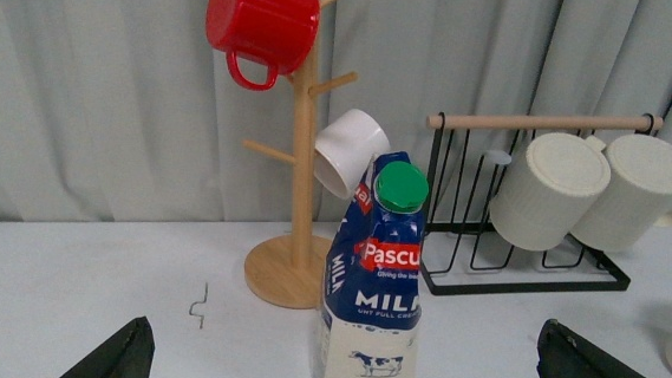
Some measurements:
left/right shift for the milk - Right: 3.8 cm
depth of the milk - 28.4 cm
